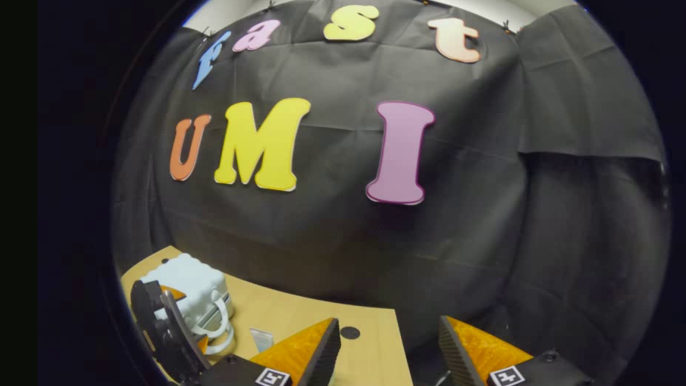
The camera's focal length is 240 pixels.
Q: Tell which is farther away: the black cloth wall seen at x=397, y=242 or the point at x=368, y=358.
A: black cloth wall seen at x=397, y=242
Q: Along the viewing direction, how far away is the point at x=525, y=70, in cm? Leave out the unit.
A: 55.7
